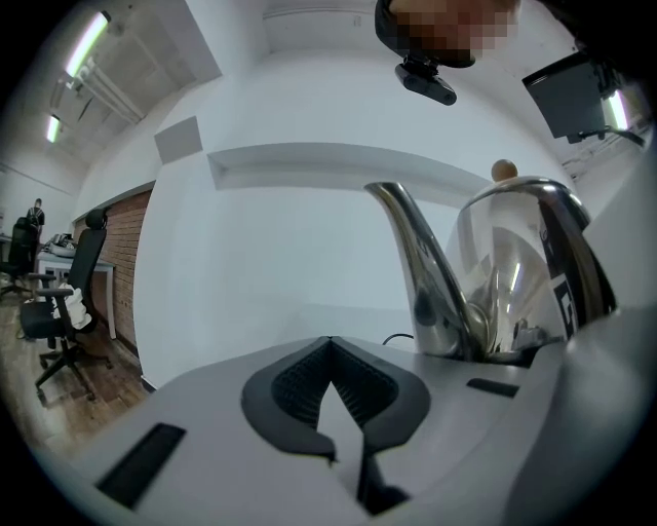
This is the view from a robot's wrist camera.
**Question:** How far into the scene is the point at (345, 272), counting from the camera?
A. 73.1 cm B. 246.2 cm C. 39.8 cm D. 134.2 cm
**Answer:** A.

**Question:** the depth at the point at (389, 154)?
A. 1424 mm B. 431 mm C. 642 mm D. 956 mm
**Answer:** C.

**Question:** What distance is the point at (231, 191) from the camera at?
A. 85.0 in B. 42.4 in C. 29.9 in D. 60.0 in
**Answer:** C.

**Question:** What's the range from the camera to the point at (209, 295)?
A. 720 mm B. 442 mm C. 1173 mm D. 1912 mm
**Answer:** A.

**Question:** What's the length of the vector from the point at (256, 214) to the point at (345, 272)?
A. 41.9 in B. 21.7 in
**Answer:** B.

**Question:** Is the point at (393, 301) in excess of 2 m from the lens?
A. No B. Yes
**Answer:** A.

